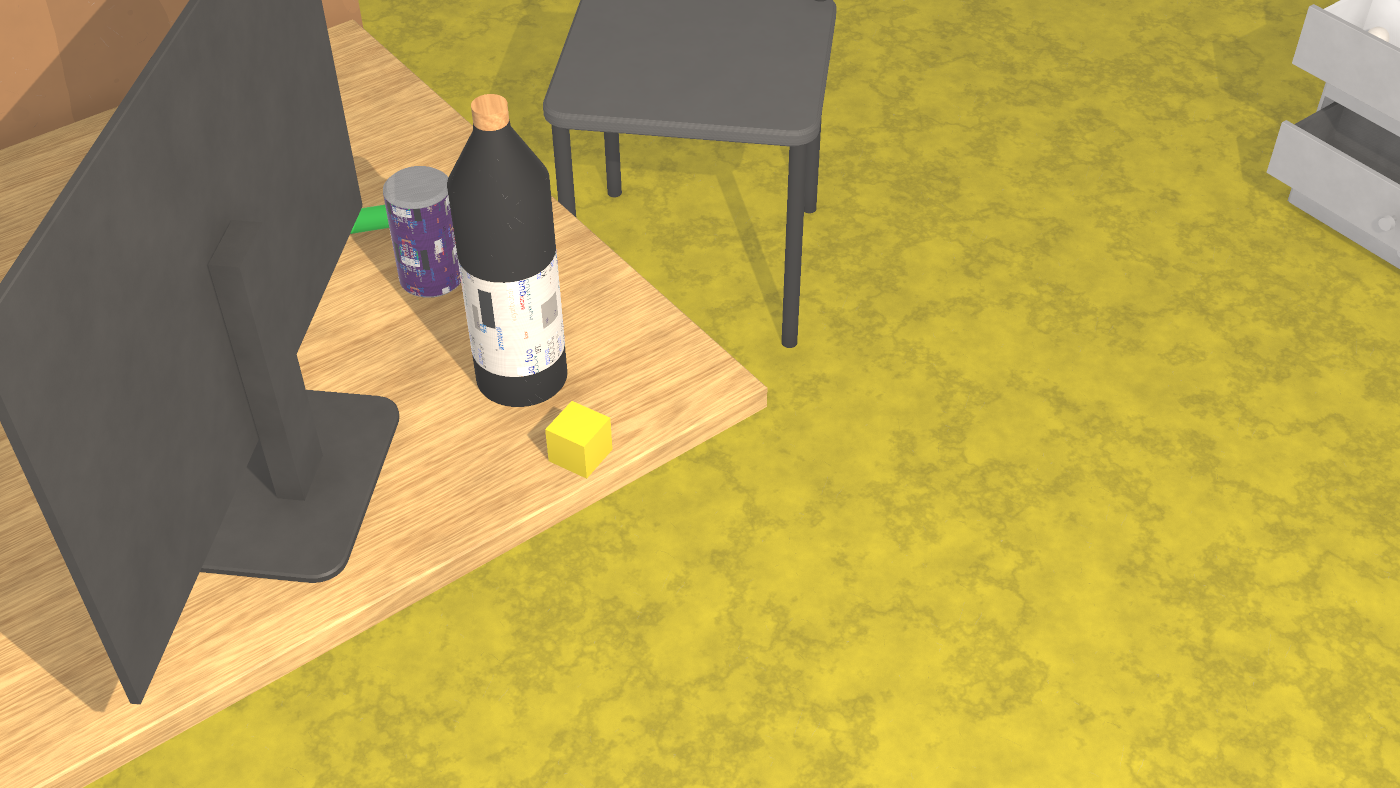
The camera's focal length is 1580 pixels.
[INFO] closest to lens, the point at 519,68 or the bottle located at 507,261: bottle located at 507,261
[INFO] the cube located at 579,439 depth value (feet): 5
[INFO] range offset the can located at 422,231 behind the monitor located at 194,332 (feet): 1
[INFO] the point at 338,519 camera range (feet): 5
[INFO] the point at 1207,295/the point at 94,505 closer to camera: point at 94,505
